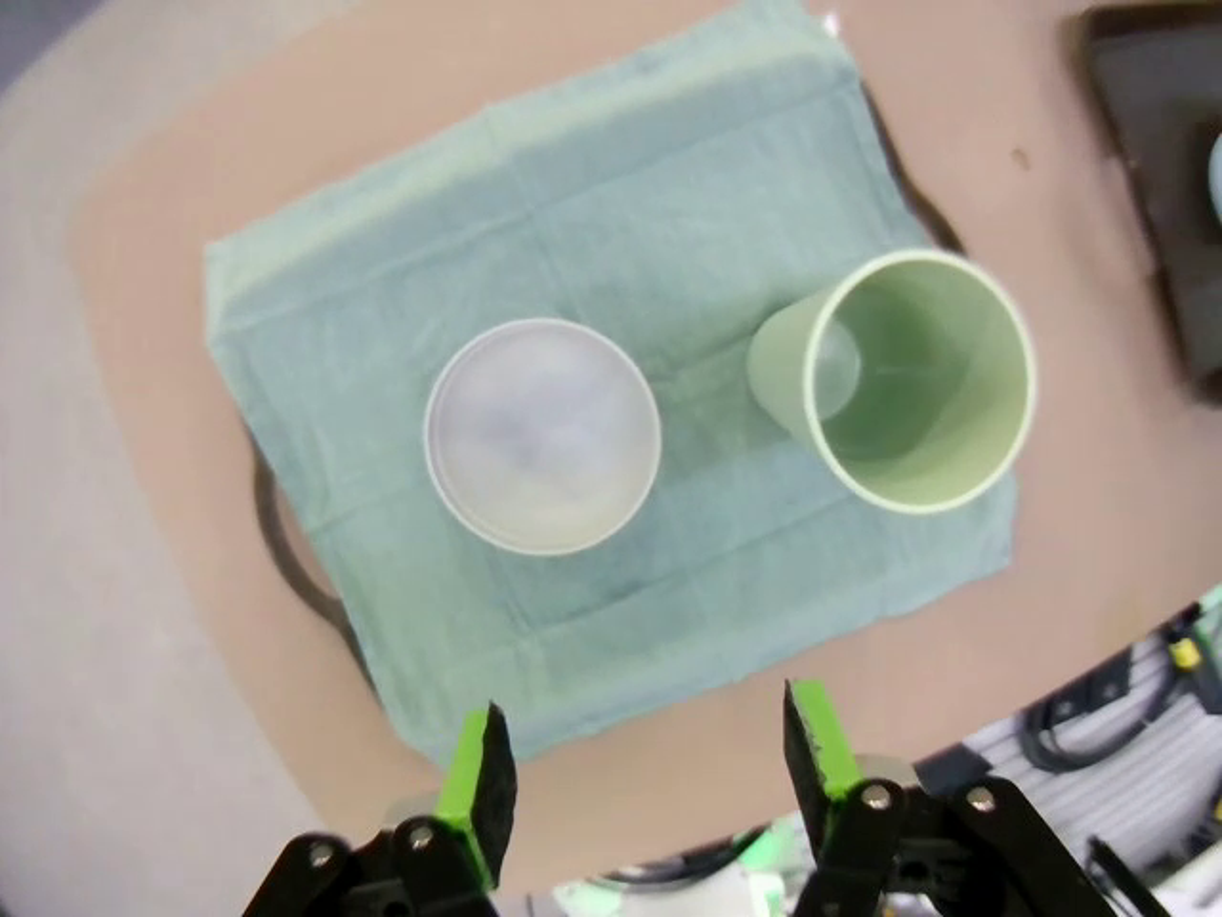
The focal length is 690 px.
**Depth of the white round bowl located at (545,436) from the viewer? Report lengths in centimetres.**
About 36.0 cm.

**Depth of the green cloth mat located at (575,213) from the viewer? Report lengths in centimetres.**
About 34.3 cm.

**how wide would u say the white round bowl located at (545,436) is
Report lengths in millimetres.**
Looks like 122 mm.

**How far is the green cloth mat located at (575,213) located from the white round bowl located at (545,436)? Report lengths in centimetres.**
Close to 11.8 cm.

